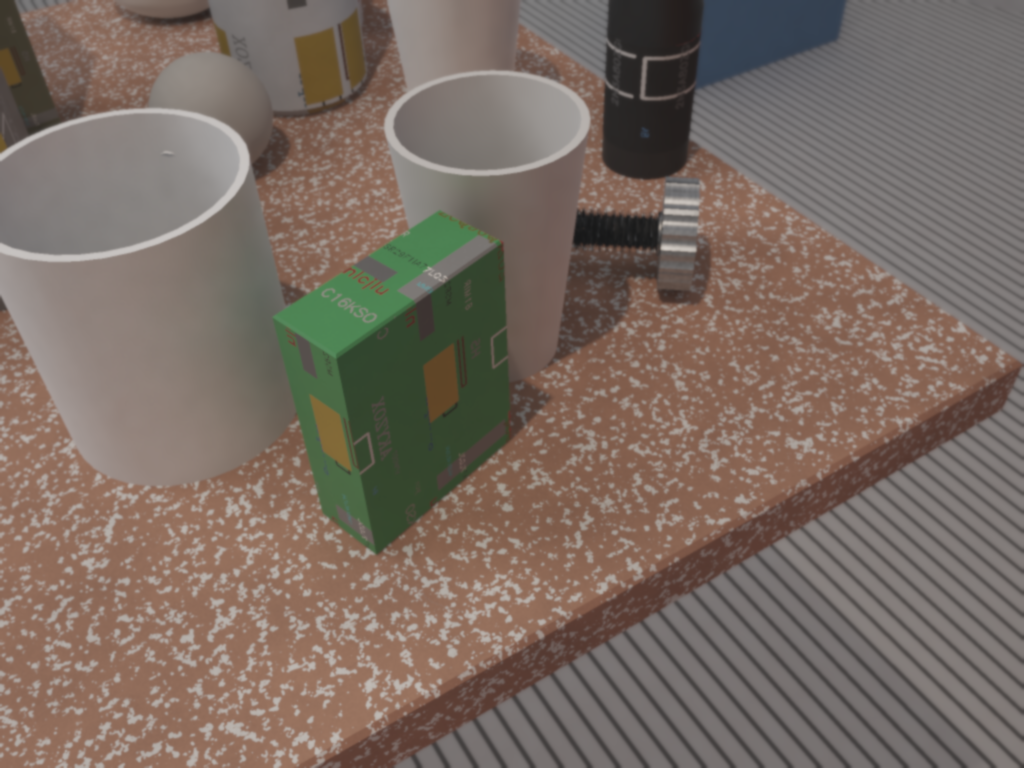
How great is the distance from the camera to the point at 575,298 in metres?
0.432

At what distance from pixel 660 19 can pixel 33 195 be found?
26.9 cm

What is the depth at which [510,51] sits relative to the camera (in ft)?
1.631

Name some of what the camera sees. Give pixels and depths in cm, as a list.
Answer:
- bolt [651,232]: 41.5 cm
- box [401,375]: 29.9 cm

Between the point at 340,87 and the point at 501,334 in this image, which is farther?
the point at 340,87

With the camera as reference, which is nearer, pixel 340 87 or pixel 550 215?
pixel 550 215

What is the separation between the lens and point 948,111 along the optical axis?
2.183 metres

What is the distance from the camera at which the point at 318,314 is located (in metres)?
0.285

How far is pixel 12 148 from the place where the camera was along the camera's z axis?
33.6cm

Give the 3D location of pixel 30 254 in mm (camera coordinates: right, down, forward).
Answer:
(-142, -38, 292)

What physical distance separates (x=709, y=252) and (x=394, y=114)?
0.570 ft

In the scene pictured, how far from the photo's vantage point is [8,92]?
42.8 centimetres

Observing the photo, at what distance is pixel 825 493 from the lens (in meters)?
0.368

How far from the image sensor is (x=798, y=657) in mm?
1239

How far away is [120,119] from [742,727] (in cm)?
104.9

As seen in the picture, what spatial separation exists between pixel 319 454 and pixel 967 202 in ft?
6.270

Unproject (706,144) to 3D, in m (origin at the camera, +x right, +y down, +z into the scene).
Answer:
(0.415, -0.511, 2.111)

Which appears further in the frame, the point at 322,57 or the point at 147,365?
the point at 322,57
